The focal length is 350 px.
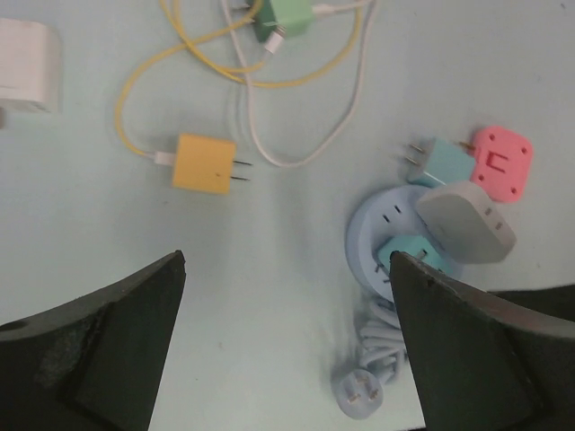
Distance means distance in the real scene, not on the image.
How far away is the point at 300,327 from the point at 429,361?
0.656 ft

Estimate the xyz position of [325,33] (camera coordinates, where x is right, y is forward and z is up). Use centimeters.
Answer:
(3.1, 30.9, 16.4)

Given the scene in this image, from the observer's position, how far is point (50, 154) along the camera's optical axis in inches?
10.42

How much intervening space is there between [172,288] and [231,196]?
16.2 cm

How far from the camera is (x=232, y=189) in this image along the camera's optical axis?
290mm

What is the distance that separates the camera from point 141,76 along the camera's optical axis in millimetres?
279

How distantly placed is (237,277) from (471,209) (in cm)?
18.3

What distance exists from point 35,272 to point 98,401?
8.97 inches

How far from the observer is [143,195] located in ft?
0.907

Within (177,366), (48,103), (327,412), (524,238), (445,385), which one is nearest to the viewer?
(445,385)

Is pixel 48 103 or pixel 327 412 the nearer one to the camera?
pixel 48 103

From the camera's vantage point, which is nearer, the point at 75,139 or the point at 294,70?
the point at 75,139

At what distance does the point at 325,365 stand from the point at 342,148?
18.9 centimetres

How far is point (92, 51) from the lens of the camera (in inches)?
10.73

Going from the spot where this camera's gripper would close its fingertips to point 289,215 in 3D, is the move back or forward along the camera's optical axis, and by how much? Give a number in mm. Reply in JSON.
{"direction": "forward", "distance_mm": 149}

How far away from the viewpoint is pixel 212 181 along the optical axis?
0.858ft

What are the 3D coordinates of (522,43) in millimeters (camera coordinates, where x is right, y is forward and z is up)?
(232, 348, 175)

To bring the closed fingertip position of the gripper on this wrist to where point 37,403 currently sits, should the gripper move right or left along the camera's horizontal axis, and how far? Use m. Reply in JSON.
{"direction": "left", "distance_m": 0.046}

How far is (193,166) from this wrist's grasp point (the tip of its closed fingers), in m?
0.141

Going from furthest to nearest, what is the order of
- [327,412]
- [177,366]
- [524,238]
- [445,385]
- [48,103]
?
[524,238] > [327,412] > [177,366] > [48,103] > [445,385]

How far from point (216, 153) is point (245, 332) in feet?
0.478

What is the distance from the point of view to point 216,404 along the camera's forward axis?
0.282 m

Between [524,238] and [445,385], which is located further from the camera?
[524,238]

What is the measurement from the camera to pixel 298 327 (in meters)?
0.297

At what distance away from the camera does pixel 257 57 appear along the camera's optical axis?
298 mm

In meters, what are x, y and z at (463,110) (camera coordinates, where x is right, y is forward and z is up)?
(0.165, 0.333, 0.103)

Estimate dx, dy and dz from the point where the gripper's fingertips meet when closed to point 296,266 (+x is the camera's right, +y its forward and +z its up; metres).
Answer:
(0.006, 0.149, -0.023)
